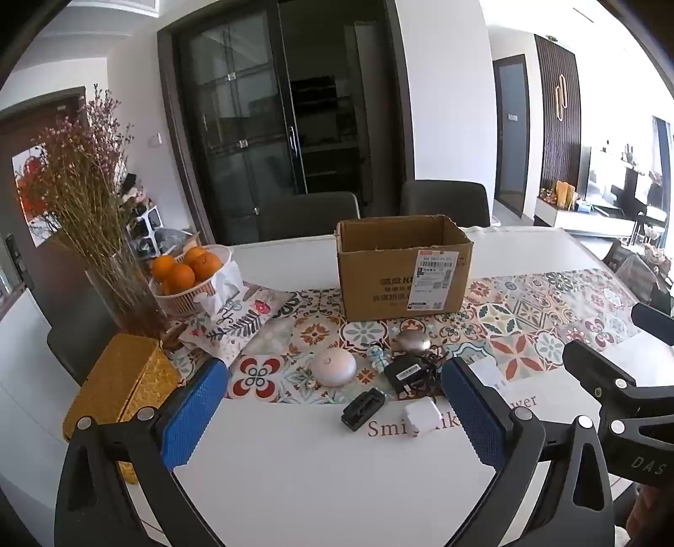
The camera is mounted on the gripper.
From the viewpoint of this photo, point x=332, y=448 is twelve inches away.
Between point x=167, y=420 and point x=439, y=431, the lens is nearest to point x=167, y=420.
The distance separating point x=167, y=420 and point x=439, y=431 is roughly fourteen inches.
